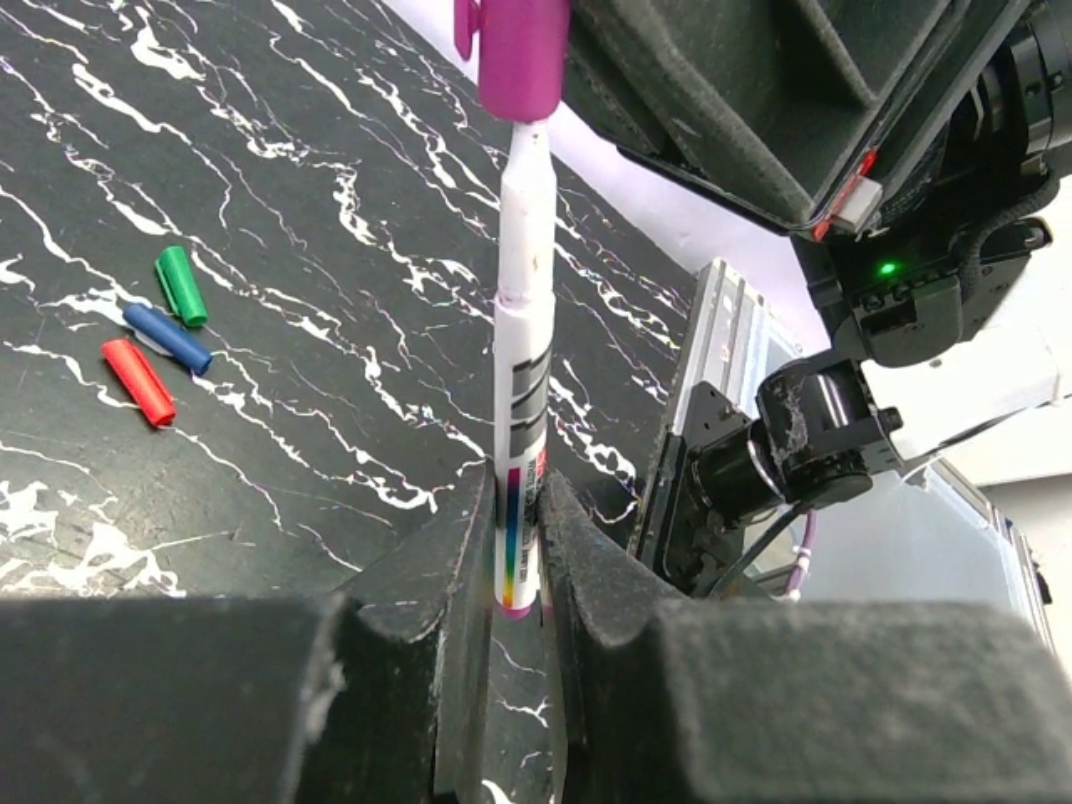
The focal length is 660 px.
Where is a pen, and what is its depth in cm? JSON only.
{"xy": [523, 32], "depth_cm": 7.9}
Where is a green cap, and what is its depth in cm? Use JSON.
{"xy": [173, 267], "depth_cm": 32.3}
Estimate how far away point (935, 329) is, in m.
0.244
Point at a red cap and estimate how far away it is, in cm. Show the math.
Position in the image: (124, 355)
Edges: (112, 340), (170, 422)
Size in pixels = √((170 − 112)² + (422 − 340)²) = 100 px
Real size ≈ 4.5 cm
Depth = focal length × real size ÷ size in pixels = 660 × 4.5 ÷ 100 = 29.7 cm
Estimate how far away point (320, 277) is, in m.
0.386
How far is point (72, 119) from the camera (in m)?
0.340
